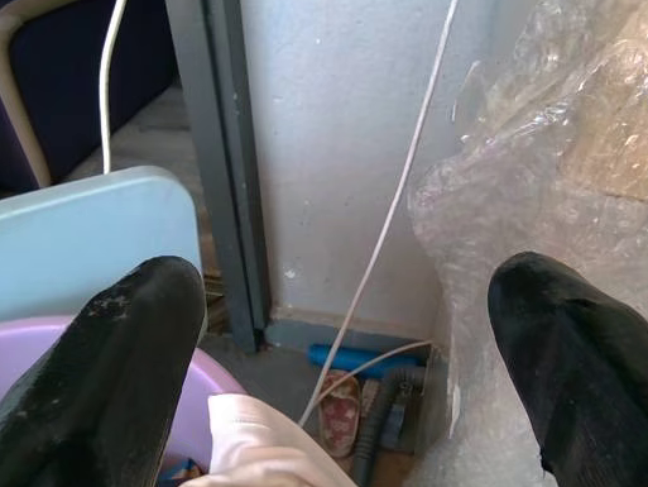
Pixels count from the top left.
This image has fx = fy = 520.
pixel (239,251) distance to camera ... 894 mm
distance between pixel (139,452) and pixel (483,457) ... 206 mm
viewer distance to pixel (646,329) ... 71 mm
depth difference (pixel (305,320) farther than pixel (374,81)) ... 270 mm
